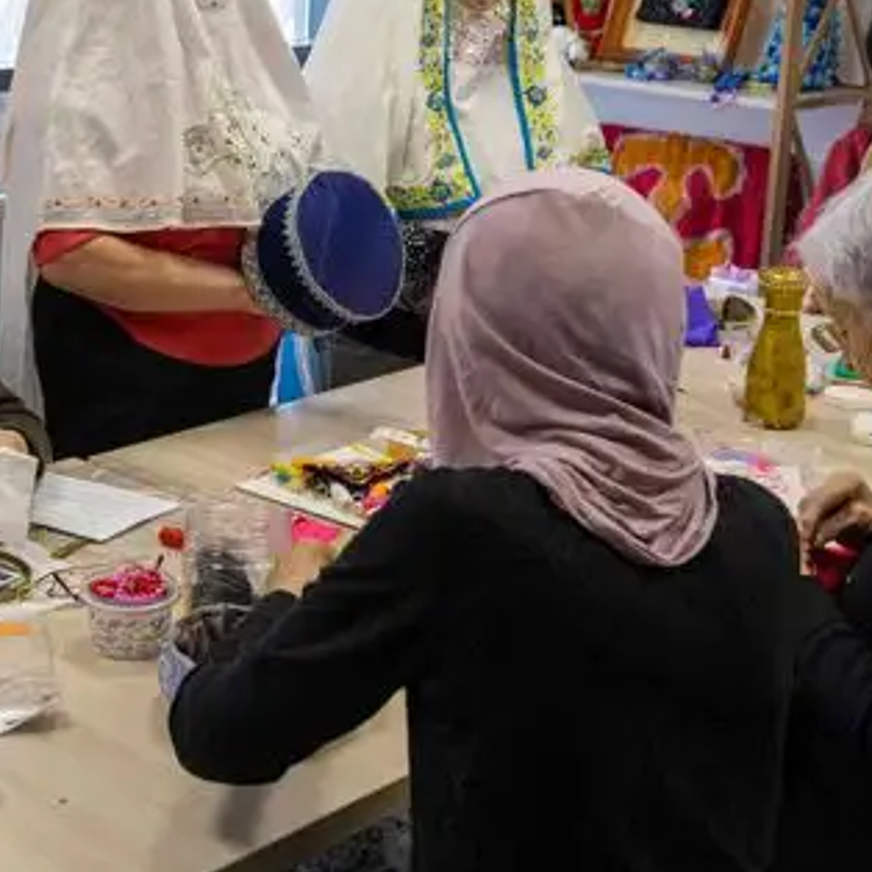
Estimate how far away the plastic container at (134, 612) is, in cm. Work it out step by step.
Edge pixels: (132, 563), (132, 661)
Actual size ~ 8.9 cm
Size in pixels = 661 - 563 = 98 px
Focal length ~ 1680 px
Distance = focal length * actual size / size in pixels = 1680 * 8.9 / 98 = 152.6 cm
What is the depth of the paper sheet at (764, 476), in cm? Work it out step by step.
Edge pixels: (713, 449), (804, 496)
Actual size ~ 12.7 cm
Size in pixels = sqrt((804 - 713)**2 + (496 - 449)**2) = 102 px
Distance = focal length * actual size / size in pixels = 1680 * 12.7 / 102 = 209.2 cm
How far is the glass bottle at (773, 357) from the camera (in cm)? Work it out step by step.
Edge pixels: (780, 265), (772, 430)
Actual size ~ 22.4 cm
Size in pixels = sqrt((780 - 772)**2 + (430 - 265)**2) = 165 px
Distance = focal length * actual size / size in pixels = 1680 * 22.4 / 165 = 228.1 cm
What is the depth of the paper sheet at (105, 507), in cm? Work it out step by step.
Edge pixels: (38, 480), (176, 510)
Actual size ~ 15.6 cm
Size in pixels = sqrt((176 - 38)**2 + (510 - 480)**2) = 141 px
Distance = focal length * actual size / size in pixels = 1680 * 15.6 / 141 = 185.9 cm
